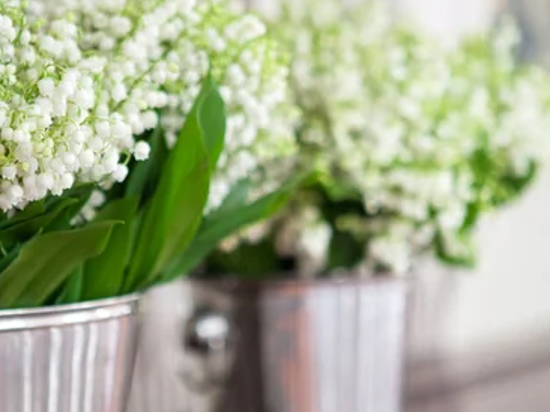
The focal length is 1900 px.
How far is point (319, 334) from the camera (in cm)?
100.5
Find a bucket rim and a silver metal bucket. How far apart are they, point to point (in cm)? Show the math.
Bucket rim: pixel (302, 281), depth ≈ 100.0 cm
Silver metal bucket: pixel (304, 400), depth ≈ 100.7 cm
Difference across the image ≈ 6.3 cm
Depth difference = 100.7 − 100.0 = 0.7 cm
Distance = √(difference across the image² + depth difference²) = √(6.3² + 0.7²) = 6.3 cm
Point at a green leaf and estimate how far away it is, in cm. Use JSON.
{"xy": [179, 191], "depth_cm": 82.2}
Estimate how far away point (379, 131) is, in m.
0.974
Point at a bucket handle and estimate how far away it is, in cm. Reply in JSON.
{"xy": [208, 349], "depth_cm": 100.8}
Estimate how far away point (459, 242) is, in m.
1.045
